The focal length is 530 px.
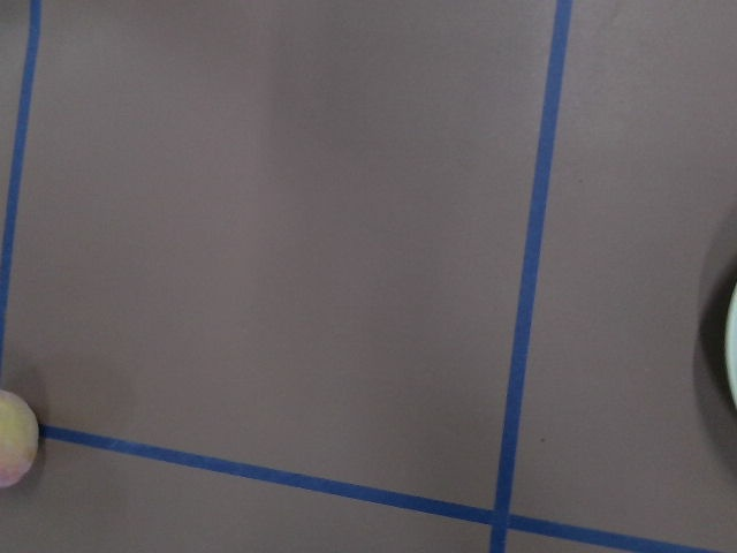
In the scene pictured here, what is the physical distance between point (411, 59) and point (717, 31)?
197 mm

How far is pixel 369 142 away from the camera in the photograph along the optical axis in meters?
0.376

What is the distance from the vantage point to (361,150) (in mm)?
376

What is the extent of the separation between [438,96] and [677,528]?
1.060 feet

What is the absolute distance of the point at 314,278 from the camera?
1.247 ft

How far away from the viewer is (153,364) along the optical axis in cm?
39.9

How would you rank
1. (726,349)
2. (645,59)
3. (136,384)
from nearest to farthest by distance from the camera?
(726,349) → (645,59) → (136,384)

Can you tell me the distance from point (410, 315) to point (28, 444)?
0.922 ft

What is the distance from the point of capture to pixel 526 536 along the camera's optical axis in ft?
1.154

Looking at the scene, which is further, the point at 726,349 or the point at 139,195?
the point at 139,195

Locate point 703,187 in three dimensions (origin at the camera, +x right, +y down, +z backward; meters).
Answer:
(0.214, -0.056, -0.339)

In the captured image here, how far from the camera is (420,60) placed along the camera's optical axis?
0.371 metres

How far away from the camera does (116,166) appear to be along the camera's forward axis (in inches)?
16.07

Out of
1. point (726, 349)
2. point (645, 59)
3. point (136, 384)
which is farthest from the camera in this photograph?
point (136, 384)

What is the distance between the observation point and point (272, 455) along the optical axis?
382mm

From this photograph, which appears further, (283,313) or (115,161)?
(115,161)

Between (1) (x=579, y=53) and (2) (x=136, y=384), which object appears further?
(2) (x=136, y=384)

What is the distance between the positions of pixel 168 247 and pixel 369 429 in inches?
7.87

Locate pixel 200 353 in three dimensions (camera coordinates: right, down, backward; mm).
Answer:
(-124, 58, -393)

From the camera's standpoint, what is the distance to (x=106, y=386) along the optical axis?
0.405 m

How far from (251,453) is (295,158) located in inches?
8.49

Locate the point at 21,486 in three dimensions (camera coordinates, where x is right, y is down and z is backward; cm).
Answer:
(-27.3, 16.7, -41.5)

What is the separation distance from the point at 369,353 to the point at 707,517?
23.9 centimetres
